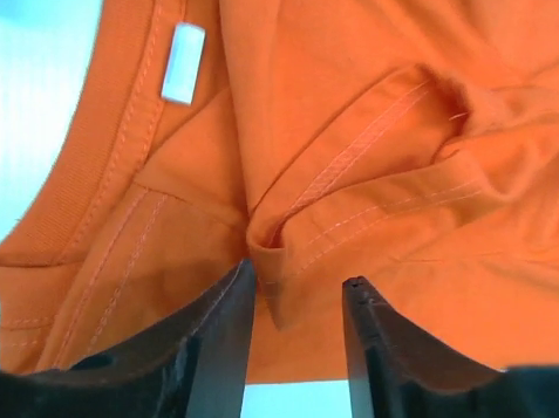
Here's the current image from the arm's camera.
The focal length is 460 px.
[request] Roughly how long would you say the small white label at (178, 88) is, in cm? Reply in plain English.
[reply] The span of the small white label at (178, 88) along its longest direction is 2.8 cm.
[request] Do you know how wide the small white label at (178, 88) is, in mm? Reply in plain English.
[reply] Measured across, the small white label at (178, 88) comes to 10 mm.
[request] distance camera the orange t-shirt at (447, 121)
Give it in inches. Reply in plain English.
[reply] The range from the camera to the orange t-shirt at (447, 121) is 7.5 in.
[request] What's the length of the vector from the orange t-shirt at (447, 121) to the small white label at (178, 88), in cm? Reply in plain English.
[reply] The straight-line distance between the orange t-shirt at (447, 121) and the small white label at (178, 88) is 10.7 cm.
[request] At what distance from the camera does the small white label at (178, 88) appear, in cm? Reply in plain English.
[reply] Along the camera's viewing axis, the small white label at (178, 88) is 16.7 cm out.
